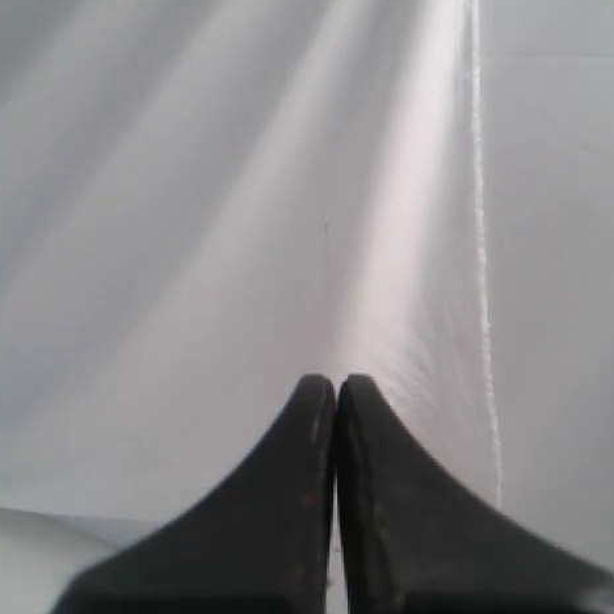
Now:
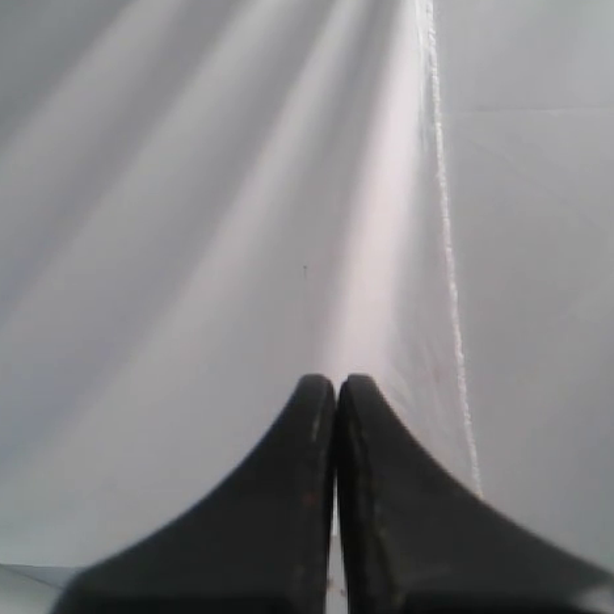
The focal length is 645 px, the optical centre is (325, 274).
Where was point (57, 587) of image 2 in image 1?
[70, 533]
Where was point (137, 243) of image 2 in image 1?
[146, 194]
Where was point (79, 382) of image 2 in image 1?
[89, 335]
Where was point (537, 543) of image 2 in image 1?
on the gripper
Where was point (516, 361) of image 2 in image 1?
[546, 332]
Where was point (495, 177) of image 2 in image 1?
[535, 133]
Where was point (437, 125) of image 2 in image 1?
[474, 73]
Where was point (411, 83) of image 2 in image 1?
[447, 24]
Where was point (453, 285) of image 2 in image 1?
[482, 250]
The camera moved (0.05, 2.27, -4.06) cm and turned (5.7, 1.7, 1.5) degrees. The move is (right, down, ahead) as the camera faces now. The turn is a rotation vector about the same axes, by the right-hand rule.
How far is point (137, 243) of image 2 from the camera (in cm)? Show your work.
In image 1: (146, 194)
Lens distortion: small
Without the rotation = (146, 194) rotated by (-5.7, -1.7, -1.5) degrees = (125, 263)
Disparity in y = 263 - 243 = 20 px
Pixels from centre = 263 - 274 = -11 px
Depth = (focal length * move down - pixels from centre * move ahead) / disparity = (645 * 2.27 - (-11) * (-4.06)) / 20 = (1464.15 - 44.66) / 20 = 1419.49 / 20 = 71.0 cm
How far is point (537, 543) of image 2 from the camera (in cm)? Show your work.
In image 1: it moves with the camera, so can't triangulate
Estimated depth ≈ 6.4 cm
